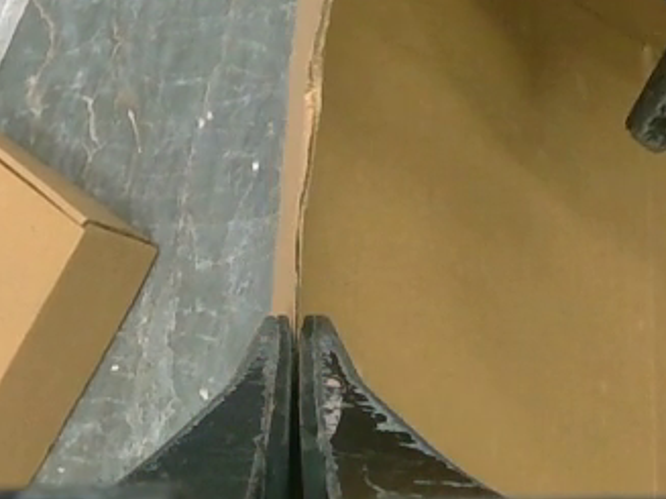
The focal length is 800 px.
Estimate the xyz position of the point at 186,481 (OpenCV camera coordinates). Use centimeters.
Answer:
(-1.4, 2.3, 7.7)

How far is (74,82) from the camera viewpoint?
557mm

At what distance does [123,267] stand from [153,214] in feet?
0.147

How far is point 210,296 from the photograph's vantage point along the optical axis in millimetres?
470

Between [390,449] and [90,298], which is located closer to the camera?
[390,449]

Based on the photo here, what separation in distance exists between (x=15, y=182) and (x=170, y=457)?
42.9 cm

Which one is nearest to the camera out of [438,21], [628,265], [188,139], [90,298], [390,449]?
[390,449]

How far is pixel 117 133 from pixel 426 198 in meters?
0.358

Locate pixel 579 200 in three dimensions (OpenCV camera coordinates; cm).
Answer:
(8.4, -1.7, 27.6)

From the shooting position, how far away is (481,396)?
229 mm

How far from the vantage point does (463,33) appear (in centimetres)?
23.8

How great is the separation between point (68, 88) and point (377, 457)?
531 millimetres

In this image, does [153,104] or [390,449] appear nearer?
[390,449]

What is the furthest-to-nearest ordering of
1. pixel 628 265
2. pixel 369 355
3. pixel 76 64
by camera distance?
pixel 76 64 > pixel 628 265 > pixel 369 355

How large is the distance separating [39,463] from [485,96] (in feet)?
1.270

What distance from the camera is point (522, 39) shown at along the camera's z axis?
258 mm

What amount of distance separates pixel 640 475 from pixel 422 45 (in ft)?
0.596

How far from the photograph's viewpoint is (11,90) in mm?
583

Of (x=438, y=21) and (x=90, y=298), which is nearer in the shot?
(x=438, y=21)

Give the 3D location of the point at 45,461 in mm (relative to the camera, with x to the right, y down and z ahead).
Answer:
(-181, 134, 497)

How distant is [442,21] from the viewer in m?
0.232

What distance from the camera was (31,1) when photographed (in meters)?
0.596

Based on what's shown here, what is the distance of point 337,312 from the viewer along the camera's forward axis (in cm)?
19.4
